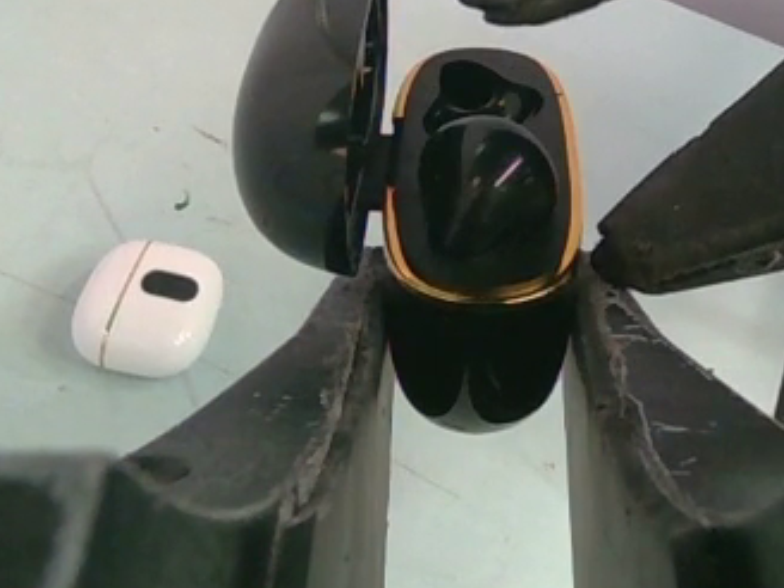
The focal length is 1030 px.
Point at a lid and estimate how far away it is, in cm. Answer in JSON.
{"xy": [309, 103], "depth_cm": 10.6}
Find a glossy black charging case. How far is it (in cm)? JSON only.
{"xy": [462, 170], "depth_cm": 11.7}
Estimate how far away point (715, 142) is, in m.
0.130
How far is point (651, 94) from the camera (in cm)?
58.5
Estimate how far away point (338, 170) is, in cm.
10.4
